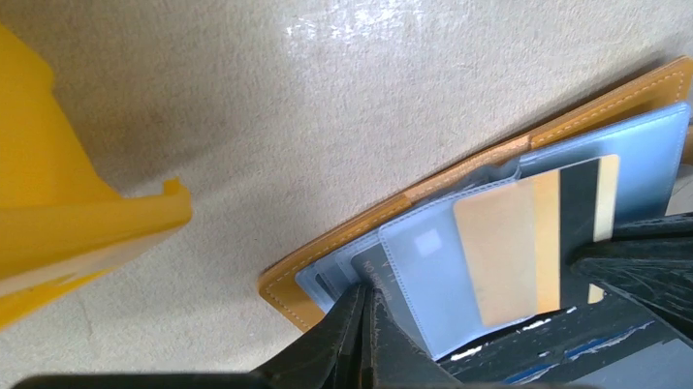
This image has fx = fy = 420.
<question>gap between jaw tips and the grey credit card at (370, 263), in centimetres?</question>
<answer>1.3</answer>
<question>The tan-orange leather-like card holder at (659, 89): still ahead of the fingertips after they advance 1.8cm in the direction they face? (Y/N)</question>
<answer>Y</answer>
<question>left shift needed to align gripper with the tan-orange leather-like card holder at (659, 89)? (Y/N)</question>
<answer>N</answer>
